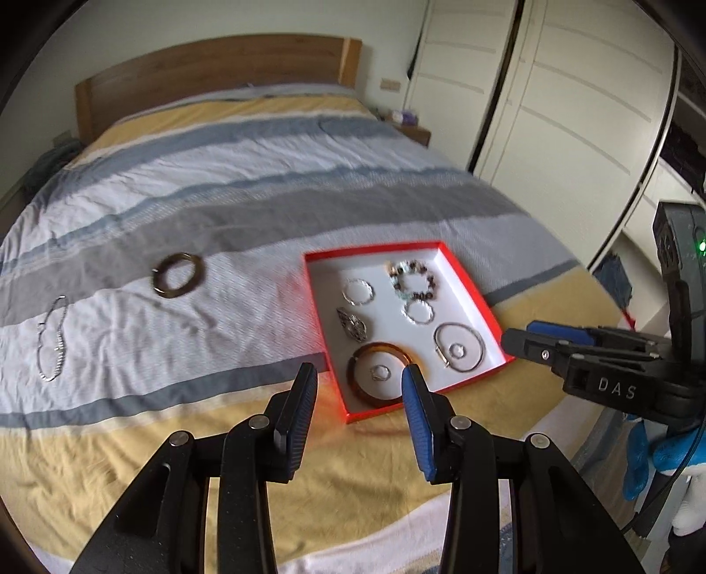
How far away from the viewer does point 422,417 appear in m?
0.08

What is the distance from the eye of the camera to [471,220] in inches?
20.98

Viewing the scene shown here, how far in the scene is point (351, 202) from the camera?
49.3 centimetres

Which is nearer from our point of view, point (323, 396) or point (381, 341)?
point (323, 396)

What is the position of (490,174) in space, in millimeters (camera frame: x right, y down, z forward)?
(771, -744, 1339)

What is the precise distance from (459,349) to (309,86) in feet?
5.17

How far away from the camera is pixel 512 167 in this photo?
3.917 ft

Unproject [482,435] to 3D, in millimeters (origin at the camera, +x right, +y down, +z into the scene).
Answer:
(36, 39, 67)

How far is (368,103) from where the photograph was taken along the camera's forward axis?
1626 millimetres

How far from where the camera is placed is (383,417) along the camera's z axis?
0.25 metres

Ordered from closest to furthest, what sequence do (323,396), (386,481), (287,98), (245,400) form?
(386,481)
(245,400)
(323,396)
(287,98)

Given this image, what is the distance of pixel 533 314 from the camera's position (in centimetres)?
37.7

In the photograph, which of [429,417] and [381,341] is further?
[381,341]

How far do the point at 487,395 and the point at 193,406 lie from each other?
31.5 centimetres

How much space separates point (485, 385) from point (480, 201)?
51.6 centimetres

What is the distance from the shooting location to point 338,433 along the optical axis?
0.23 m

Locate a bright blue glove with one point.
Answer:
[662,455]

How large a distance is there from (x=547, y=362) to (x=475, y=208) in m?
0.54
